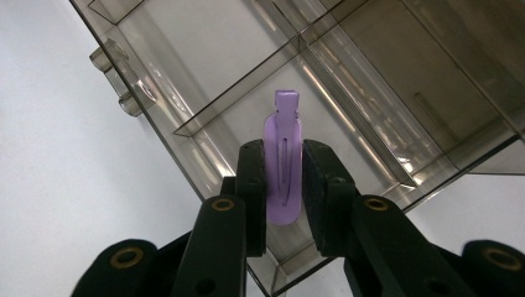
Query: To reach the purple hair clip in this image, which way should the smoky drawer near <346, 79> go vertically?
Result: down
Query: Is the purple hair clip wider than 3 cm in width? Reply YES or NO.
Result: NO
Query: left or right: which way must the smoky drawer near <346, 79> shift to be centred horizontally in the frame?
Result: left
